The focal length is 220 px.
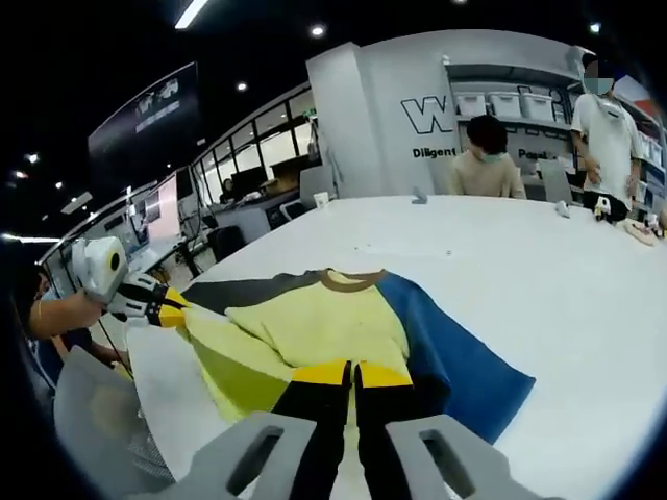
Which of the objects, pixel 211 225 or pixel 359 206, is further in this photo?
pixel 211 225

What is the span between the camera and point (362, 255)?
0.523 m

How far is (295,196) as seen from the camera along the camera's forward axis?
2.447 meters

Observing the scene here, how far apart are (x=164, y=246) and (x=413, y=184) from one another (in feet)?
8.538

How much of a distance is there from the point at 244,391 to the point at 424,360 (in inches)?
7.70

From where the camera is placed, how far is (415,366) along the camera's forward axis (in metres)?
0.214

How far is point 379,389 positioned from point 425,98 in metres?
2.853

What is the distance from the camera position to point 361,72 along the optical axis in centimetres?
193.4

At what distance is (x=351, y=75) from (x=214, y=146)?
14.511 ft

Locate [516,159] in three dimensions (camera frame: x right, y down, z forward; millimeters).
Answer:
(1873, -1100, 1675)

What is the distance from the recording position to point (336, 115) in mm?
2306

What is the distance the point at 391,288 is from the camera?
1.192 feet

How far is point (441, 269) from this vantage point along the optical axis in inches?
15.76

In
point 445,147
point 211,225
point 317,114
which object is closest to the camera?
point 445,147

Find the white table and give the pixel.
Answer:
[563,270]

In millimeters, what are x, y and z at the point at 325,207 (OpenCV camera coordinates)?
(-92, -256, 1050)

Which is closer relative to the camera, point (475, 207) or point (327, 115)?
point (475, 207)

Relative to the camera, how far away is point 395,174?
2.567 meters
